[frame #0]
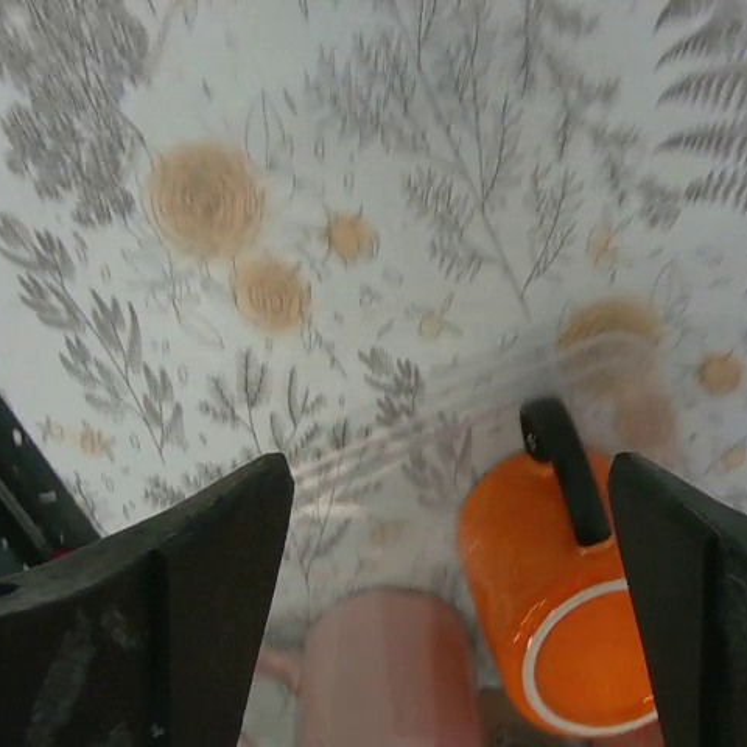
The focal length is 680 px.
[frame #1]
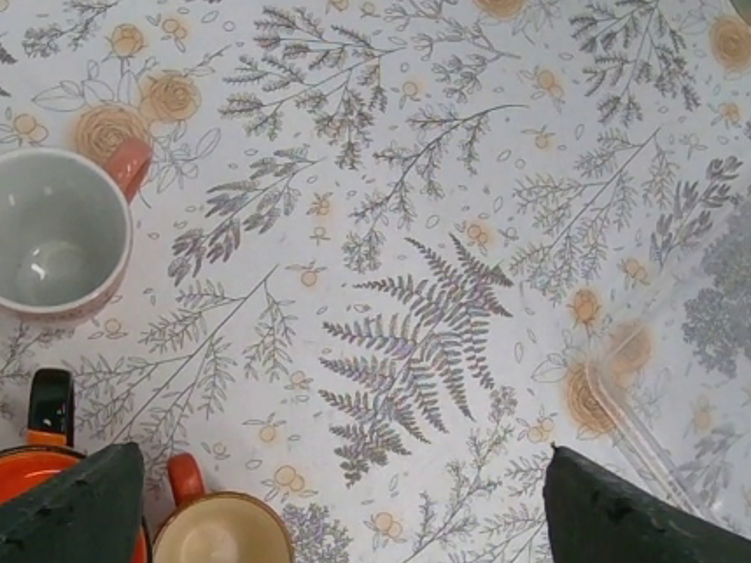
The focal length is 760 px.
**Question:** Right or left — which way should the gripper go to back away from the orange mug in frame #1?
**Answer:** right

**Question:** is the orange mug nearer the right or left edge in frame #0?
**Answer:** right

